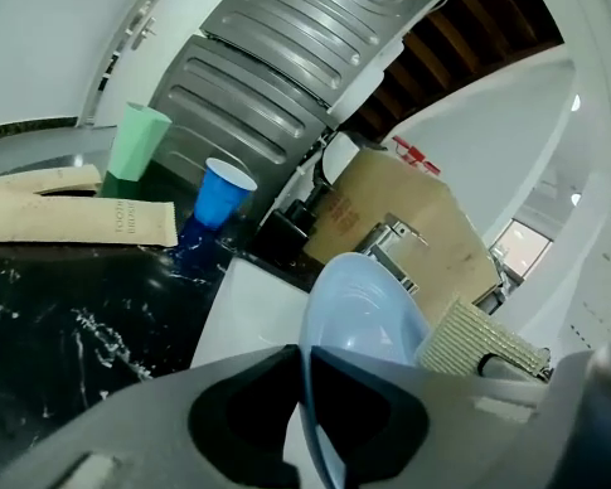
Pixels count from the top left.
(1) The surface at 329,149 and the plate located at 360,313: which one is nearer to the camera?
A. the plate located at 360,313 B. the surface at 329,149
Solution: A
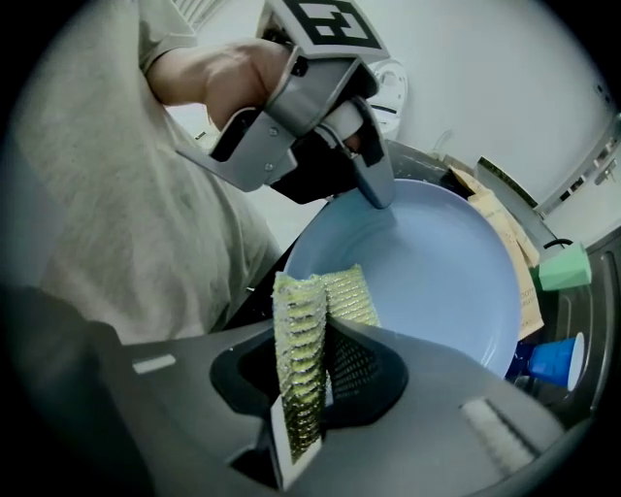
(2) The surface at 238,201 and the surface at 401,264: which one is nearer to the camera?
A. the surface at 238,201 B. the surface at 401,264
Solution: B
